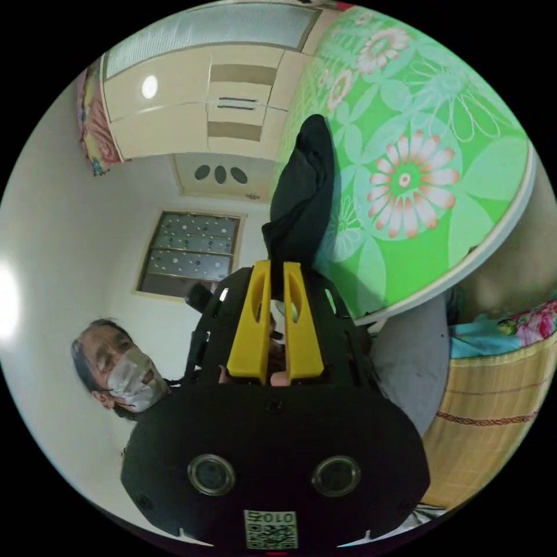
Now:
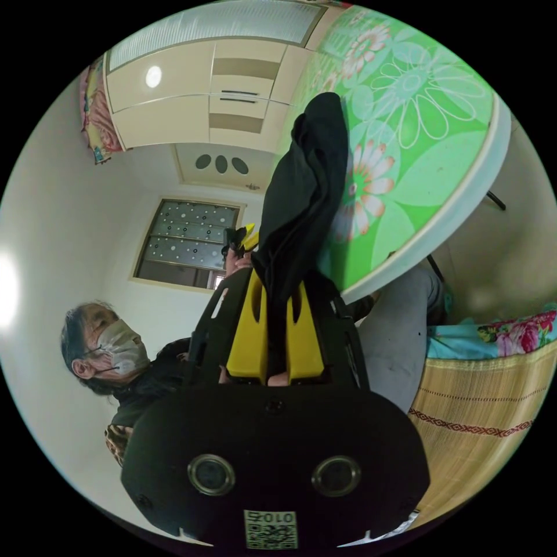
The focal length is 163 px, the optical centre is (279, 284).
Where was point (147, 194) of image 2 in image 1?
[147, 206]
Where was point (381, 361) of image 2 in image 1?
[407, 368]
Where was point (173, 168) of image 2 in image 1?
[173, 180]
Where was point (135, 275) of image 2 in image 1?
[138, 288]
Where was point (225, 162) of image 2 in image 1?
[224, 172]
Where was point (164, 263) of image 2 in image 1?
[167, 276]
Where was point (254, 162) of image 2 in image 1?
[253, 171]
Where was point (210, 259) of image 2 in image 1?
[213, 271]
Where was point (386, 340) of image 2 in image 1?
[410, 345]
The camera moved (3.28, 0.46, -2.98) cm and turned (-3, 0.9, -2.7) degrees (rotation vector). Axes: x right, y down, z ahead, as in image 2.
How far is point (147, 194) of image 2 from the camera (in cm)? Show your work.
Same point in image 1: (147, 206)
Lens distortion: too large to triangulate
Depth ≈ 191.6 cm
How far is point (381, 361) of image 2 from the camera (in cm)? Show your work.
Same point in image 1: (407, 368)
Lens distortion: too large to triangulate
Depth ≈ 30.7 cm
